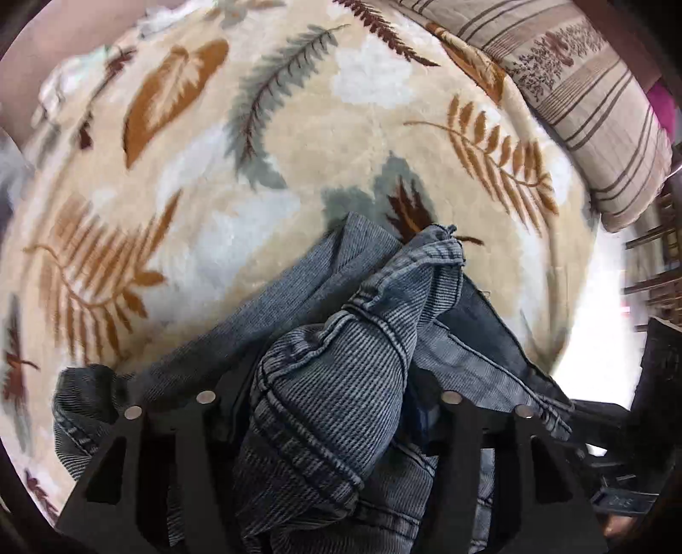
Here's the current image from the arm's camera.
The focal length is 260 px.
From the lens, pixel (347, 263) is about 12.4 centimetres away.
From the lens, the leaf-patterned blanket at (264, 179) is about 14.4 centimetres away.
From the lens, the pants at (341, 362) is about 8.5 centimetres away.
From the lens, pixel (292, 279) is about 12.2 centimetres away.
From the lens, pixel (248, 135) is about 15.3 centimetres away.
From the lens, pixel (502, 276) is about 15.5 centimetres away.
